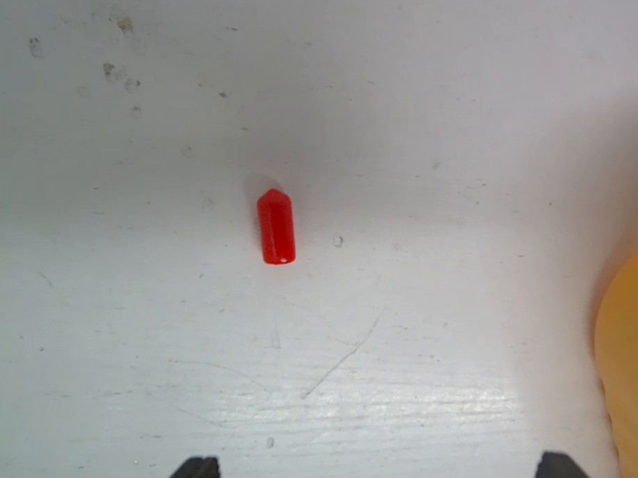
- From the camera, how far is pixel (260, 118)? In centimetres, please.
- approximately 16.5 cm
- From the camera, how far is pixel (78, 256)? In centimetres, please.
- approximately 16.9 cm
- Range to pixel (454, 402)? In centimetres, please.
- approximately 18.8 cm
